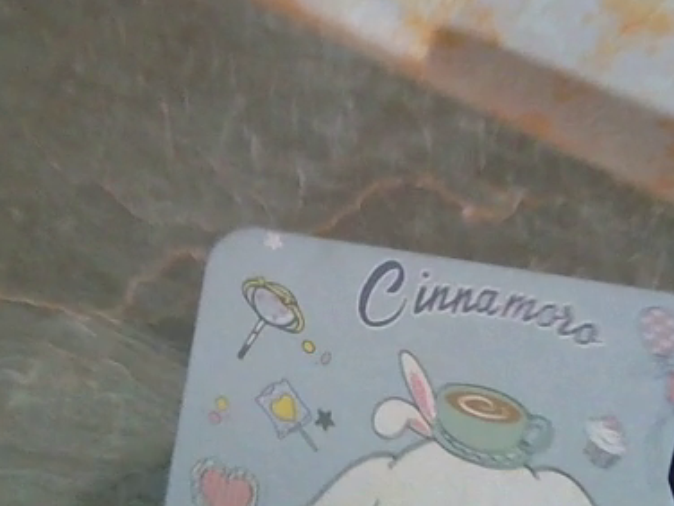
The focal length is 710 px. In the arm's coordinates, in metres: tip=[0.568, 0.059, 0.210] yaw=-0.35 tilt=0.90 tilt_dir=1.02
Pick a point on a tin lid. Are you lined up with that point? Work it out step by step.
Tin lid: pixel (449, 435)
Going straight down, the gripper lands at: (232, 475)
Error right in the image: about 0.065 m
Error up in the image: about 0.012 m
Image right, in the arm's axes = (cos(yaw), sin(yaw)) = (cos(-0.35), sin(-0.35)) = (0.939, -0.343)
Image up, in the arm's axes = (-sin(yaw), cos(yaw)) = (0.343, 0.939)
Move = error right * image right + error up * image up = 0.065 * (0.939, -0.343) + 0.012 * (0.343, 0.939) = (0.065, -0.011) m
Target = tip + move = (0.568, 0.059) + (0.065, -0.011) = (0.633, 0.048) m
Distance to move = sqrt(0.065^2 + (-0.011)^2) = 0.066 m
Lined up (within 0.02 m)? 0.066 >= 0.02, so no
